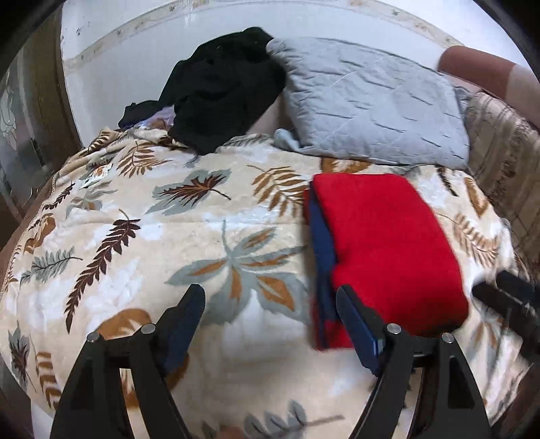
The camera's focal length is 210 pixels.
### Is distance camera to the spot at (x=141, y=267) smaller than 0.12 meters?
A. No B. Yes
A

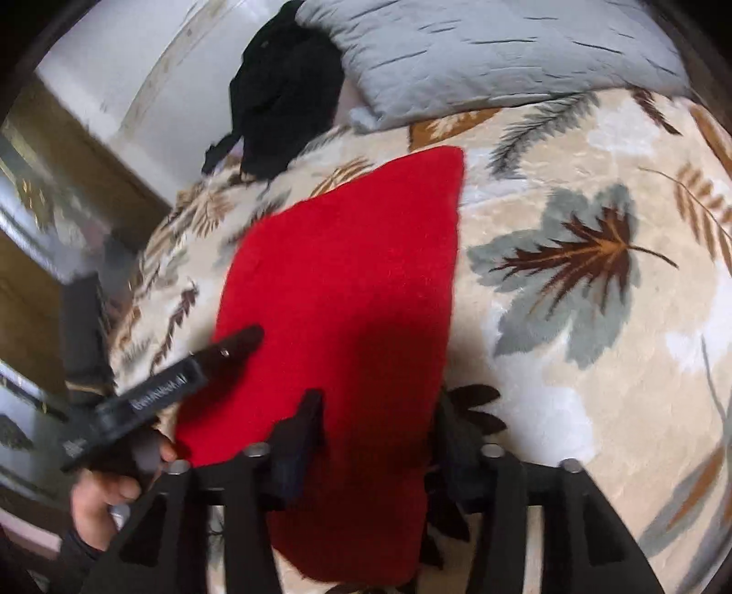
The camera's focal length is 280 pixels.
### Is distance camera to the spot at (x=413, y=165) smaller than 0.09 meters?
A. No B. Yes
A

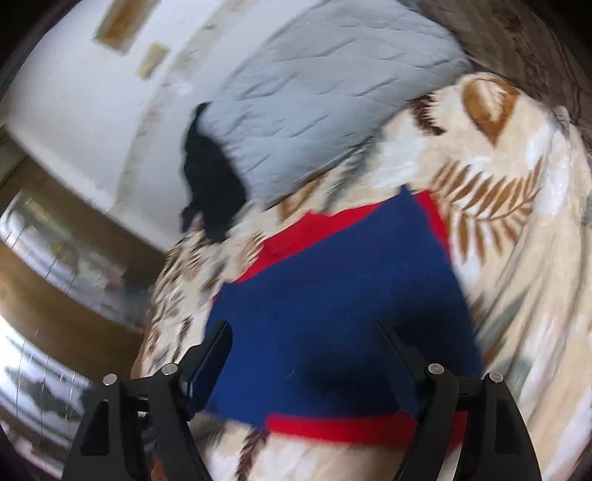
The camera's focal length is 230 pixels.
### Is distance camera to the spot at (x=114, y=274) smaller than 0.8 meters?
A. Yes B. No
B

